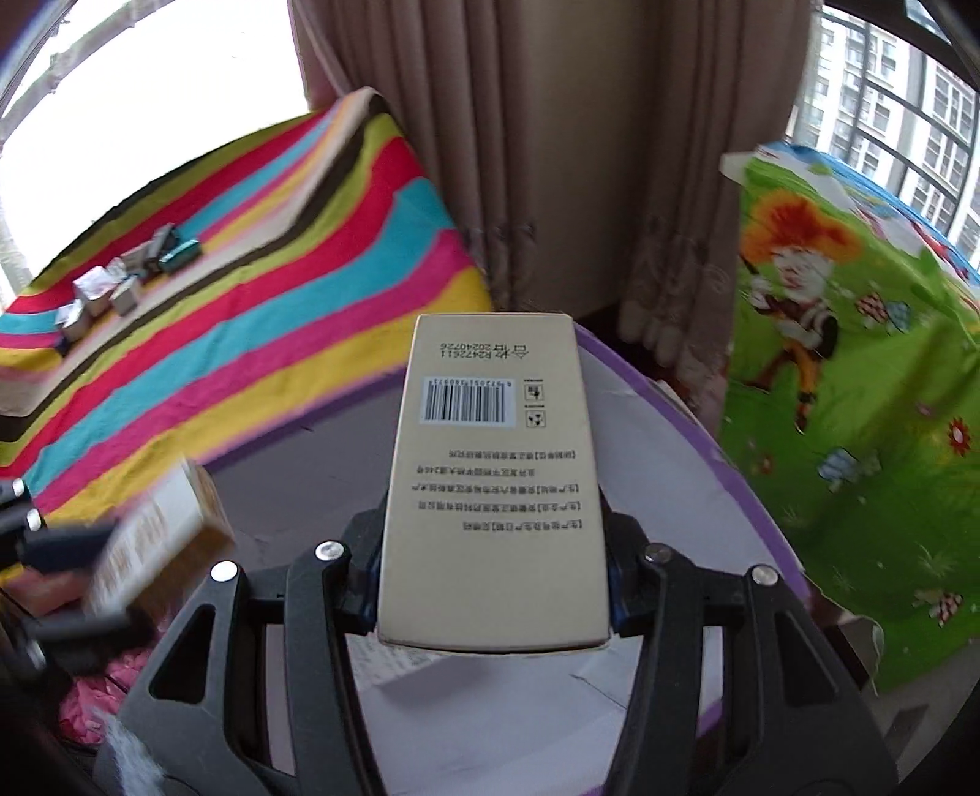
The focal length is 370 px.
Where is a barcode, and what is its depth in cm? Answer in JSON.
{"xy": [468, 402], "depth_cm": 10.6}
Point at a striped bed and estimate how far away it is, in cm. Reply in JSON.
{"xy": [245, 245], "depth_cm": 36.8}
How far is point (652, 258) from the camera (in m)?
0.832
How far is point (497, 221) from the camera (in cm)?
67.5
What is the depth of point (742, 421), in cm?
47.6
